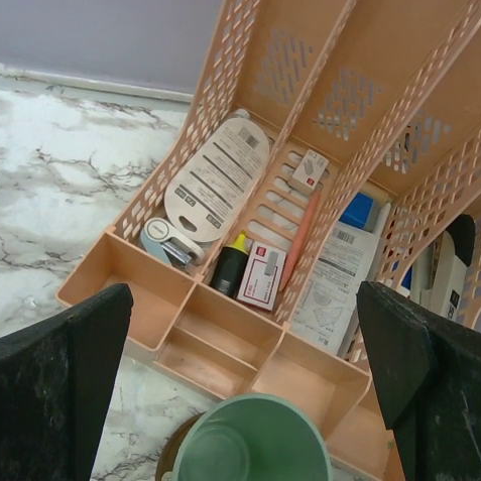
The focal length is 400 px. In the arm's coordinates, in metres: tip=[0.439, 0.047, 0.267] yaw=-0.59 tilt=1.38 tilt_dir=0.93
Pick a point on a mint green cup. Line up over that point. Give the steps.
Mint green cup: pixel (254, 438)
Where the gripper would land: (189, 379)
Error right in the picture ~ 0.051 m
Error up in the picture ~ -0.045 m
Picture right, in the arm's axes = (cos(yaw), sin(yaw)) = (cos(-0.59), sin(-0.59)) = (0.831, -0.556)
Picture up, in the arm's axes = (-sin(yaw), cos(yaw)) = (0.556, 0.831)
Move = error right * picture right + error up * picture up = 0.051 * (0.831, -0.556) + (-0.045) * (0.556, 0.831) = (0.017, -0.066) m
Target = tip + move = (0.439, 0.047) + (0.017, -0.066) = (0.456, -0.019) m
Length of the move = sqrt(0.017**2 + (-0.066)**2) = 0.068 m
Lined up before moving (within 0.02 m)? 0.068 >= 0.02, so no
